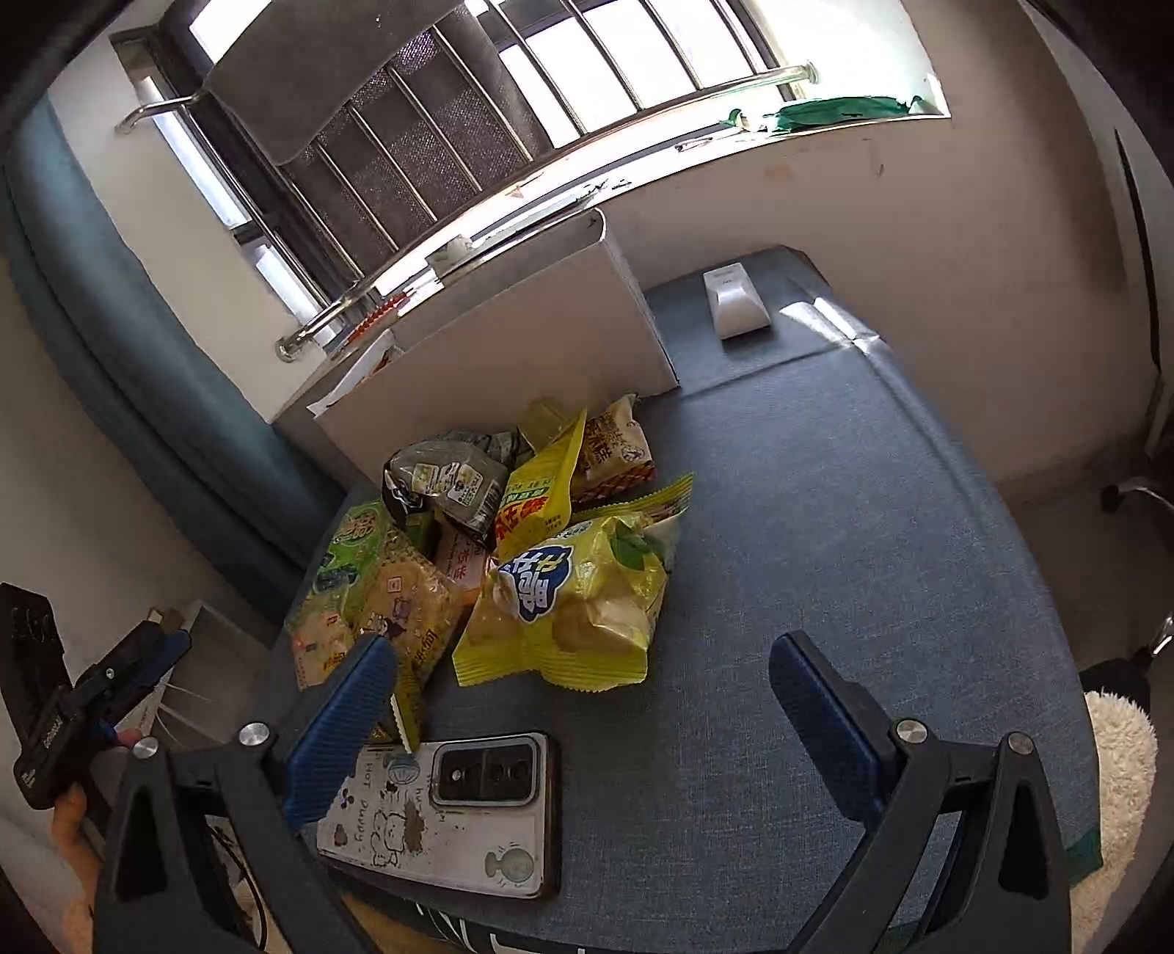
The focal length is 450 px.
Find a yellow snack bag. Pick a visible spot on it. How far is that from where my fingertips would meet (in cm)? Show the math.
Where the fingertips would meet: pixel (582, 631), depth: about 12.9 cm
Yellow snack bag: pixel (572, 610), depth: about 15.8 cm
Ahead = object depth - fingertip depth = 15.8 - 12.9 = 2.9 cm
Right of the fingertips: about -0.3 cm
Down from the fingertips: about 0.0 cm
Total distance = sqrt(ahead^2 + right^2 + down^2) = sqrt(2.9^2 + (-0.3)^2 + 0.0^2) = 2.9 cm
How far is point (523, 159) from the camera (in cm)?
72.5
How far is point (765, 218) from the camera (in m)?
0.403
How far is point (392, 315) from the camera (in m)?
0.630
